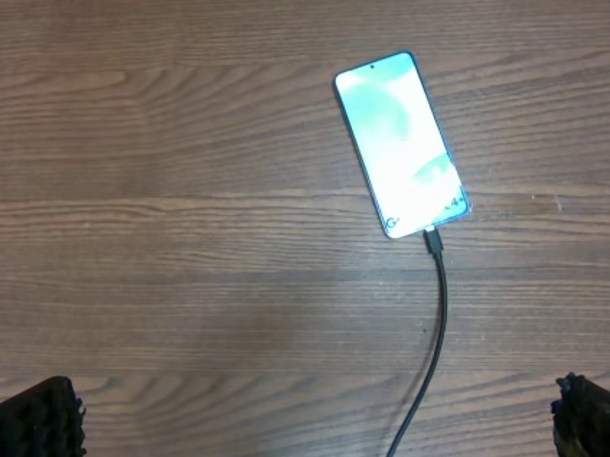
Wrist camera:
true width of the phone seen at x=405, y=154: 74 millimeters
